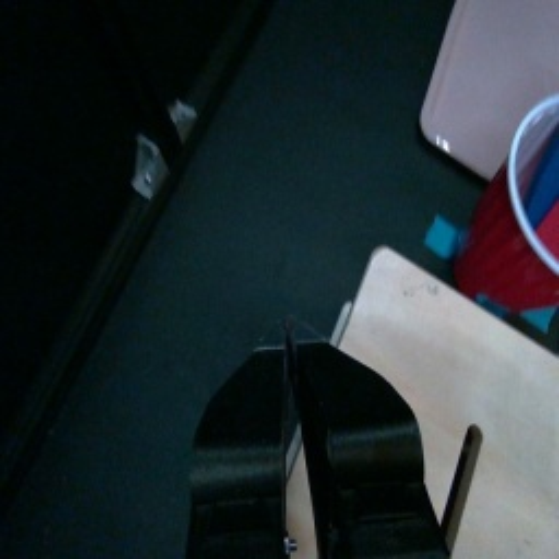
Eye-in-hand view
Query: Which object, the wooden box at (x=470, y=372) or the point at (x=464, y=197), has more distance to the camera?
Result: point at (x=464, y=197)
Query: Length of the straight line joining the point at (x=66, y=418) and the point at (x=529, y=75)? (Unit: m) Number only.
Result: 0.526
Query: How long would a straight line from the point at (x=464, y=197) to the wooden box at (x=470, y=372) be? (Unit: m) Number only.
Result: 0.197
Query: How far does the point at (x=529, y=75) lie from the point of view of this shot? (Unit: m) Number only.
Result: 0.365
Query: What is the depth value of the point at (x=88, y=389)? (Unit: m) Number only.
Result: 0.301
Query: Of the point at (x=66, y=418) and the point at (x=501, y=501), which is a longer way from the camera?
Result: point at (x=66, y=418)
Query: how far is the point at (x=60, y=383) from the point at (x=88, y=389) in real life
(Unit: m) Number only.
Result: 0.023
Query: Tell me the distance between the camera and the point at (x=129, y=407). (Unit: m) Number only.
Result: 0.296
